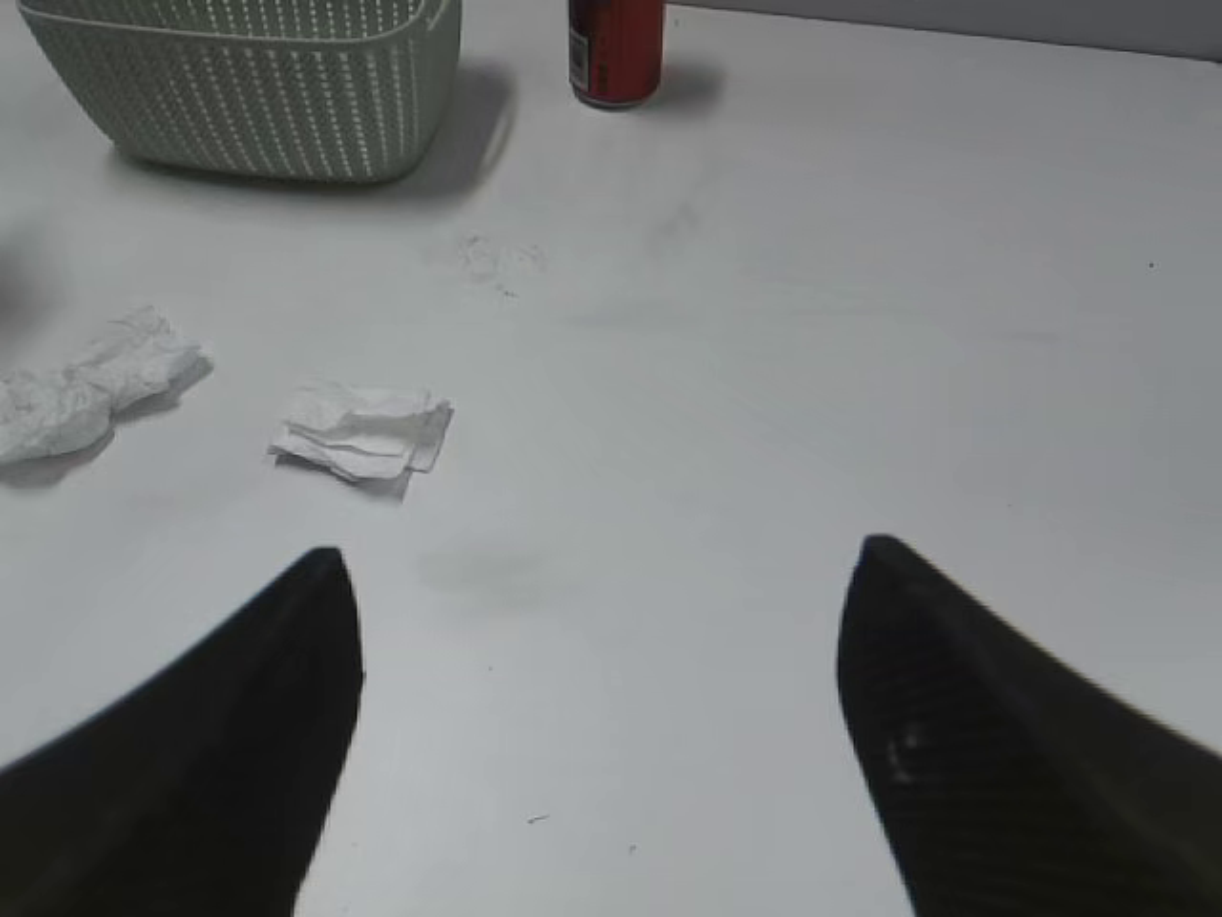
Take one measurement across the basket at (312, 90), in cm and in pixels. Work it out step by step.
Physical size ~ 15.5 cm
Edge pixels: (73, 91), (449, 91)
Size in pixels = 449 - 73 = 376 px
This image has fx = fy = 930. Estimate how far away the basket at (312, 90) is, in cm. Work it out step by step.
Depth = focal length * physical size / size in pixels = 930 * 15.5 / 376 = 38.3 cm
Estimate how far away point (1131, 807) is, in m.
0.066
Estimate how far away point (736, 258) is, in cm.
38.5
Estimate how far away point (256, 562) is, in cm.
30.6
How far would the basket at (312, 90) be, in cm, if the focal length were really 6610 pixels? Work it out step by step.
Depth = focal length * physical size / size in pixels = 6610 * 15.5 / 376 = 272.5 cm
